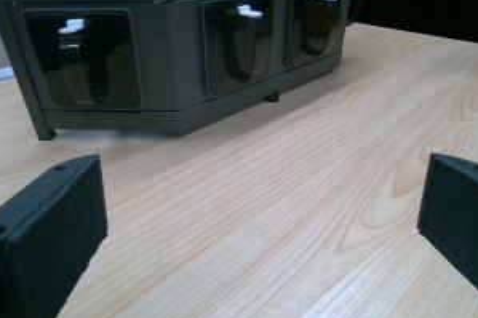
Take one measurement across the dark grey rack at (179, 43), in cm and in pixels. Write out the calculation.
Physical size: about 36.0 cm
Opposite edges: (5, 47), (341, 47)
Size in pixels = 341 - 5 = 336 px
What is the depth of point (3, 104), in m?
0.410
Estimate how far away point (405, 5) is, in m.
0.934
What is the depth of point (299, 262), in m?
0.201
